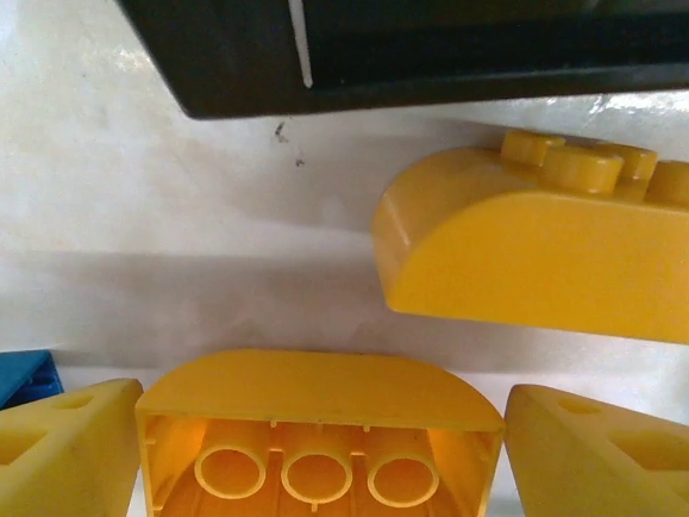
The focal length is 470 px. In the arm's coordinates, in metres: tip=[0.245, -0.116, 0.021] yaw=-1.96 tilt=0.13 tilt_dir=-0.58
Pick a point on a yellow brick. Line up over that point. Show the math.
Yellow brick: at (319, 428)
Where the gripper would land: (325, 406)
Gap right in the picture ≈ -0.002 m
Gap up in the picture ≈ 0.001 m
Picture right, in the arm's axes = (cos(yaw), sin(yaw)) = (cos(-1.96), sin(-1.96)) = (-0.379, -0.925)
Picture up, in the arm's axes = (-sin(yaw), cos(yaw)) = (0.925, -0.379)
Move = gap right × picture right + gap up × picture up = -0.002 × (-0.379, -0.925) + 0.001 × (0.925, -0.379) = (0.002, 0.001) m
New position = tip + move = (0.245, -0.116) + (0.002, 0.001) = (0.247, -0.115) m
Distance to move = √(0.002² + 0.001²) = 0.002 m
Lined up before the move (within 0.02 m)? 0.002 < 0.02, so yes
